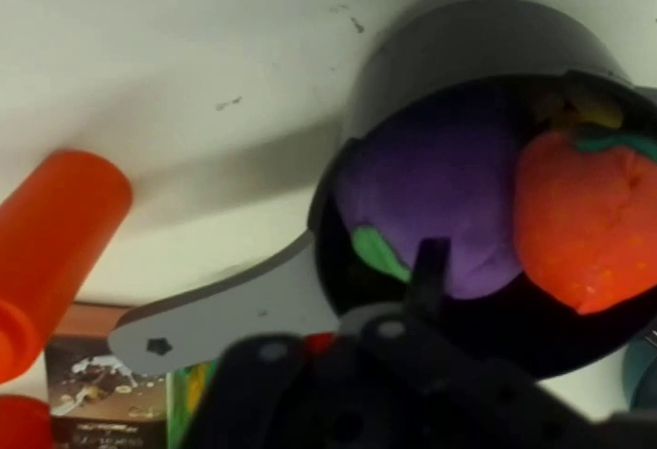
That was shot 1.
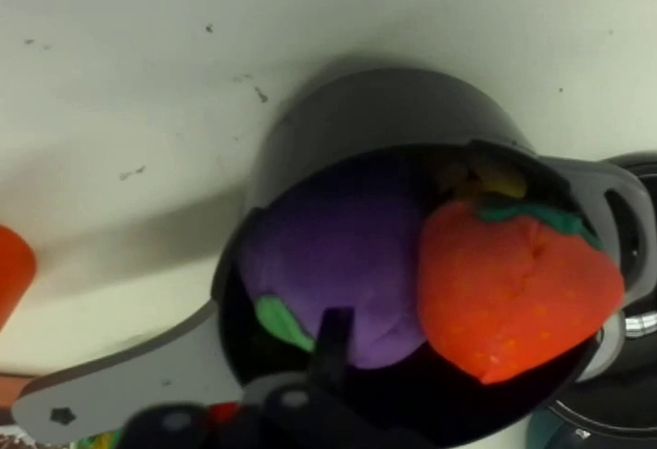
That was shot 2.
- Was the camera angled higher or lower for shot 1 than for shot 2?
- Lower
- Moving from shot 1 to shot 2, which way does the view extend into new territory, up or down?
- Up
